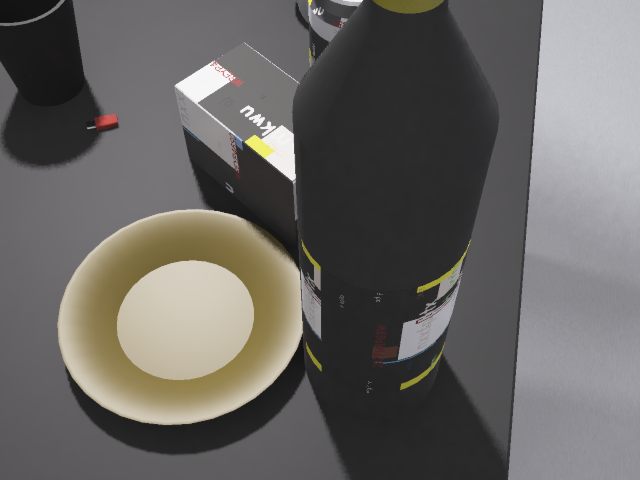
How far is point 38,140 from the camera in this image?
65.1 centimetres

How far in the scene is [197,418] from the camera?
1.632 feet

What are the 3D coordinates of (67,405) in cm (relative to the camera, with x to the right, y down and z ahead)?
(-16.1, 10.5, 52.1)

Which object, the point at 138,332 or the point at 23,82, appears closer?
the point at 138,332

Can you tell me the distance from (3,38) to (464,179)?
1.362ft

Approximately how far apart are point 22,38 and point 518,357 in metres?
1.142

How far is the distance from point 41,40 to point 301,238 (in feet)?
1.053

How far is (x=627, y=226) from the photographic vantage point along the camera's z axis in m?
1.681

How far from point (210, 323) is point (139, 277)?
64mm

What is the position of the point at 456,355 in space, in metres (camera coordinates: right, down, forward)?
(0.090, 0.076, 0.540)

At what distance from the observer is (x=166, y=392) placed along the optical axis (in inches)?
20.29

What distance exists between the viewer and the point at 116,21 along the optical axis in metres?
0.733

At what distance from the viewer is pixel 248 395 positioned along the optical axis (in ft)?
1.661

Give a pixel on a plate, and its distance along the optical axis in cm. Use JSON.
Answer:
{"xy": [181, 317], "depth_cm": 55.3}

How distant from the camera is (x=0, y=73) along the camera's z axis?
2.281 ft

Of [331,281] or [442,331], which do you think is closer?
[331,281]

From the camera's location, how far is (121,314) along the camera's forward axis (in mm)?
554

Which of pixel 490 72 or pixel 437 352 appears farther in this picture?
pixel 490 72
